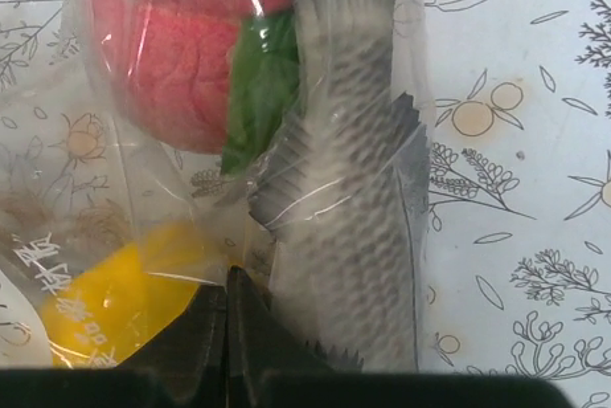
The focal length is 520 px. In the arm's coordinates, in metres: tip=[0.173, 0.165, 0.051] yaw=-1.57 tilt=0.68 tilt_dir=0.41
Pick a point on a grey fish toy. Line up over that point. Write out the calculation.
Grey fish toy: at (328, 186)
Where the gripper would land: (265, 241)
Error right in the image ≈ 0.028 m
Error up in the image ≈ 0.031 m
Image right, in the arm's axes = (cos(yaw), sin(yaw)) = (cos(-1.57), sin(-1.57)) = (0.001, -1.000)
Image up, in the arm's axes = (-sin(yaw), cos(yaw)) = (1.000, 0.001)
Move = error right × image right + error up × image up = 0.028 × (0.001, -1.000) + 0.031 × (1.000, 0.001) = (0.031, -0.028) m
Target = tip + move = (0.173, 0.165) + (0.031, -0.028) = (0.204, 0.137) m
Length of the move = √(0.031² + (-0.028)²) = 0.042 m
Lined up already (within 0.02 m)? 0.042 ≥ 0.02, so no
